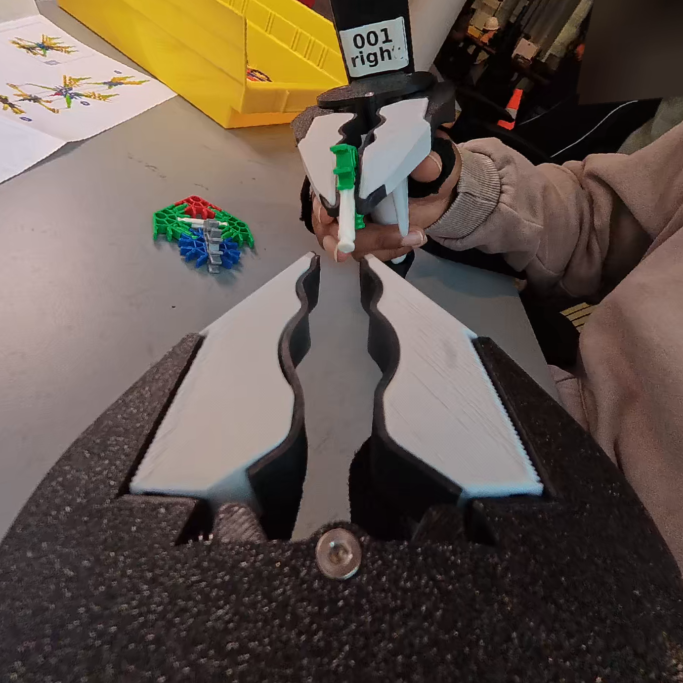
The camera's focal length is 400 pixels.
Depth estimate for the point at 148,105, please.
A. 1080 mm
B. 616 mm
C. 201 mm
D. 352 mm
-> D.
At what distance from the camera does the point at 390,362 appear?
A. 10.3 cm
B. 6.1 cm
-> A.
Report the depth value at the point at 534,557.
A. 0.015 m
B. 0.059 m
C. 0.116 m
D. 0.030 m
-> B.
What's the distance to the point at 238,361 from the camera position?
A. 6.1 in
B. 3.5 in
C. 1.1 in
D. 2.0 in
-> B.
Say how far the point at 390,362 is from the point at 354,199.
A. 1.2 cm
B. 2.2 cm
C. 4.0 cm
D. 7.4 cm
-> D.
